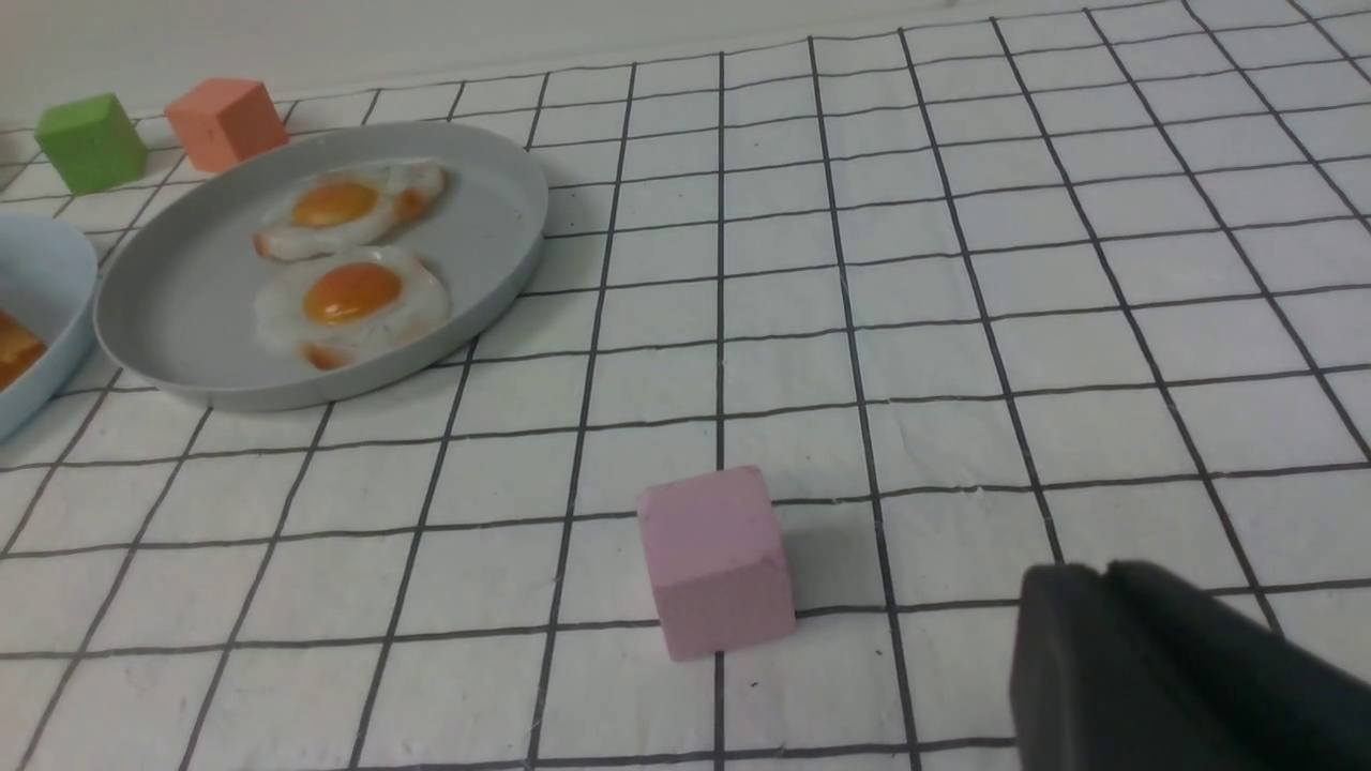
**Question:** Hey, how wide's the pink block at (707, 520) (inches)? Digits only.
**Answer:** 1.3

